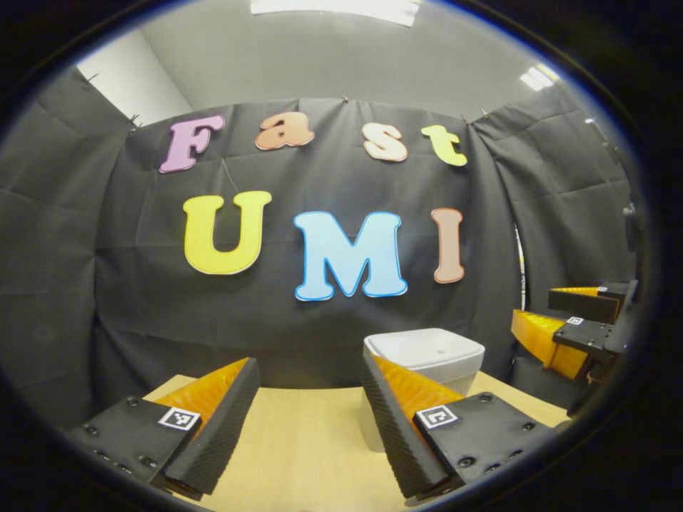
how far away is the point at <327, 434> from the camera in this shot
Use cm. I'd estimate 42.9 centimetres.
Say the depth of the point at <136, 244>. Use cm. The point at <136, 244> sits about 66.3 centimetres away.
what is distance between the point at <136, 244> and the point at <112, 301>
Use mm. I get 335 millimetres.
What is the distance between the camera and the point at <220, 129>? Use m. About 0.818 metres.
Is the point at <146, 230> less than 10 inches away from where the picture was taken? no
